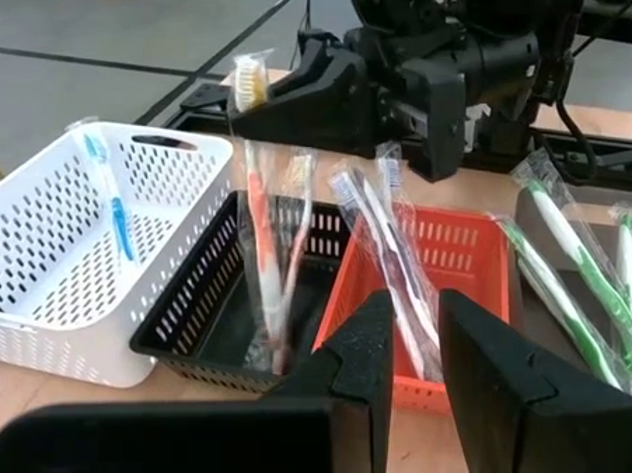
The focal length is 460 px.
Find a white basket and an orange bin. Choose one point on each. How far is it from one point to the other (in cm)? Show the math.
White basket: at (108, 200), depth ≈ 36.9 cm
Orange bin: at (470, 266), depth ≈ 36.7 cm
Offset across the image ≈ 29.9 cm
Depth offset = 36.9 - 36.7 = 0.2 cm
Total distance = √(offset across the image² + depth offset²) = √(29.9² + 0.2²) = 29.9 cm
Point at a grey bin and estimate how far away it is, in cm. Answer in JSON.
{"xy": [579, 283], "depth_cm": 32.0}
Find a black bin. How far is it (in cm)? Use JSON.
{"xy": [222, 283], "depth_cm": 35.2}
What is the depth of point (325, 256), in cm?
38.4
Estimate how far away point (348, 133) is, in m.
0.256
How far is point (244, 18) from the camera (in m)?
3.223
